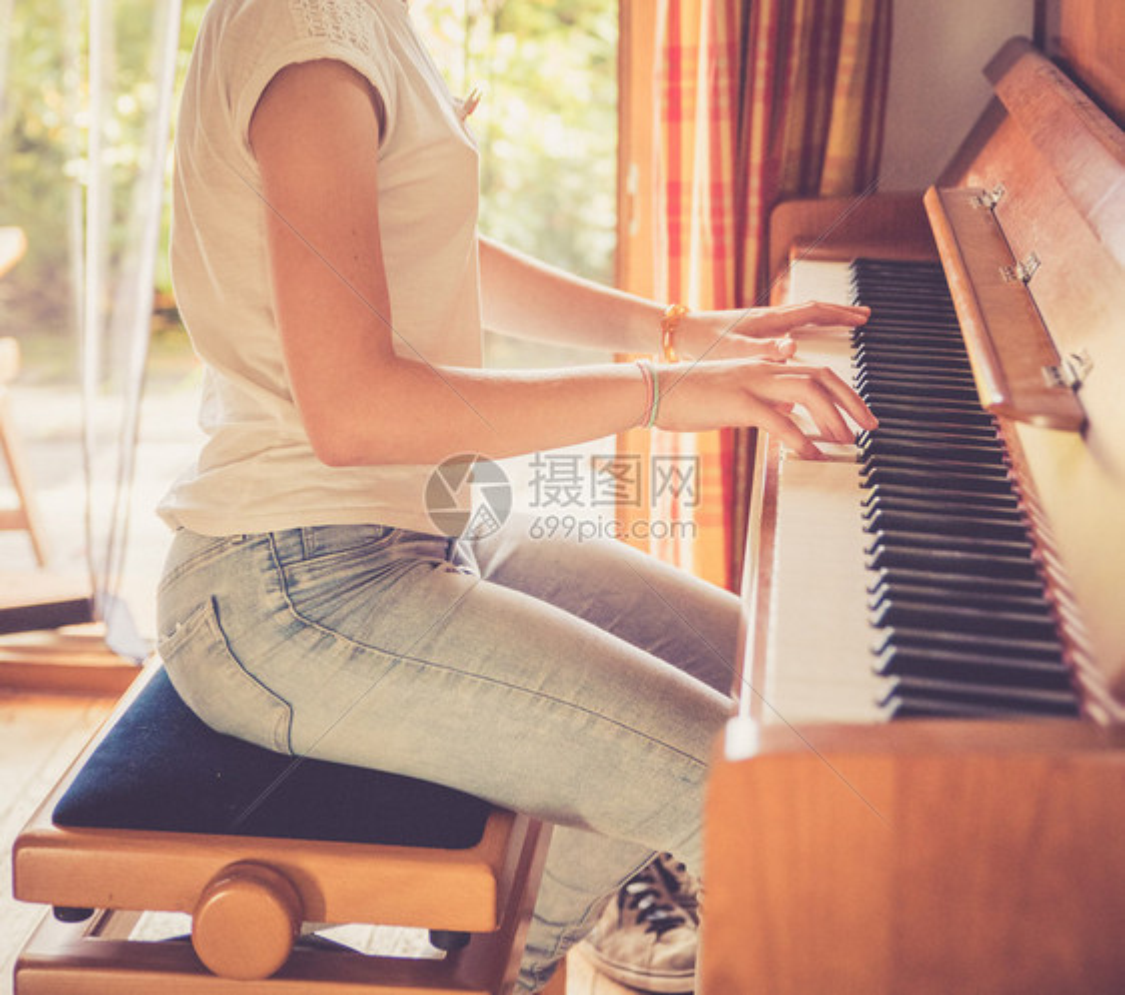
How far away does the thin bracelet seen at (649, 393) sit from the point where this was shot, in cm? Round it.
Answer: 131
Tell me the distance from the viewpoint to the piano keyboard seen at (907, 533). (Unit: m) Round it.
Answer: 1.20
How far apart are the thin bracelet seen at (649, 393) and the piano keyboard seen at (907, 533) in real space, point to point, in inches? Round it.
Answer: 9
